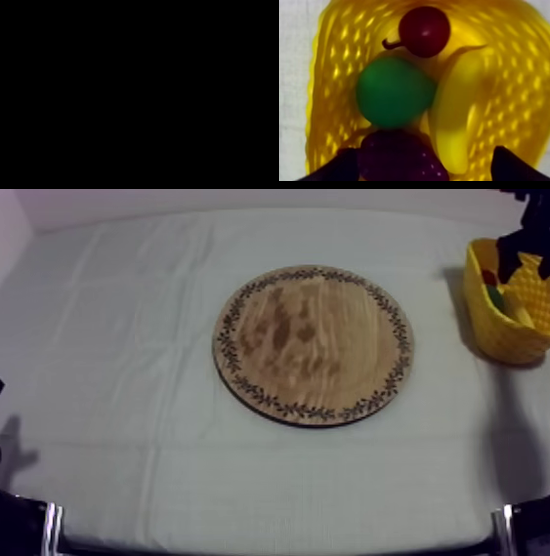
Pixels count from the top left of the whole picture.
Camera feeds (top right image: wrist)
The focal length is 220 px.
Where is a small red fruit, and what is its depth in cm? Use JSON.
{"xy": [424, 30], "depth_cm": 16.8}
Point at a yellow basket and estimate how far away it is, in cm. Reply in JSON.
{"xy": [520, 74], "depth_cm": 19.3}
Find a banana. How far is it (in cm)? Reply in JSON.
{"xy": [460, 113], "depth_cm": 21.1}
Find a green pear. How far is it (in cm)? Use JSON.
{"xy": [392, 92], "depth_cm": 16.9}
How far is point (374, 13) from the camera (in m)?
0.157
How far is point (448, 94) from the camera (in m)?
0.203
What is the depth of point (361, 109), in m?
0.178
